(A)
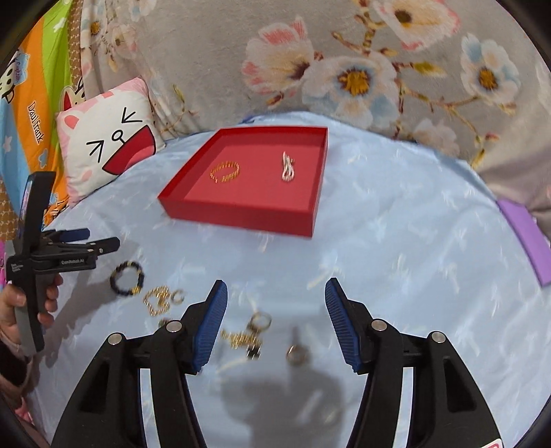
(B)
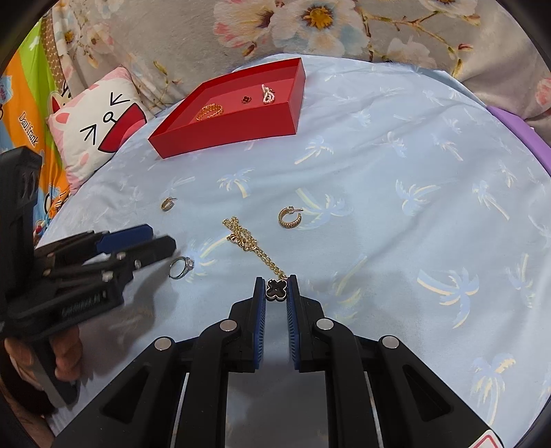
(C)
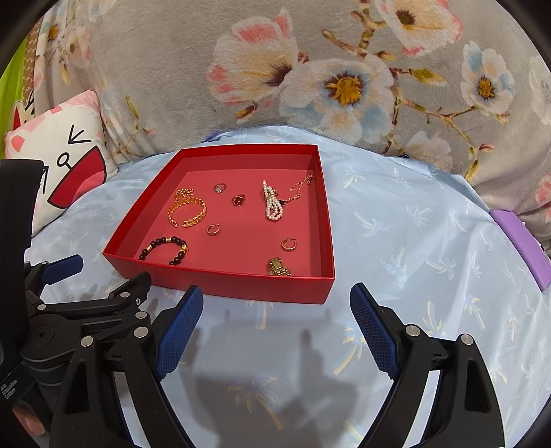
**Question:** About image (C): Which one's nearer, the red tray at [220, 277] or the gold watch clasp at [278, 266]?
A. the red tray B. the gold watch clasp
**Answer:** A

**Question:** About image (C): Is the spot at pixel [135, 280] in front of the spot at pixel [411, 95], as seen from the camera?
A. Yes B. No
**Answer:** A

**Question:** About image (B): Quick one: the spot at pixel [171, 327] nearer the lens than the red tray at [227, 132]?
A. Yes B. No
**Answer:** A

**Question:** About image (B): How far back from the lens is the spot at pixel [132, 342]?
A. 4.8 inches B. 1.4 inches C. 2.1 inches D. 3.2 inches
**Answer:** A

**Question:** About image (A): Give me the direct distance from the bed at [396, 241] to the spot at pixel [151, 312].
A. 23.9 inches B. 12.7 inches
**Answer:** B

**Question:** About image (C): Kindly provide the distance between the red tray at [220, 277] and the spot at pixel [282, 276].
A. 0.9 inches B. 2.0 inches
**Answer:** B

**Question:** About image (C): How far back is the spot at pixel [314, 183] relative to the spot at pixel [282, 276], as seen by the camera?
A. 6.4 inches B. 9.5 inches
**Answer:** A

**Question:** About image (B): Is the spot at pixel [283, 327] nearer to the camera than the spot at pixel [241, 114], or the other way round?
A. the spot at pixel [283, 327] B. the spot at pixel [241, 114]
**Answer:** A

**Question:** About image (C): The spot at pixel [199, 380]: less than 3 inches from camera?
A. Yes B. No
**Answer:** B

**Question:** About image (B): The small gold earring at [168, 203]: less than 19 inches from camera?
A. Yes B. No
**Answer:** A

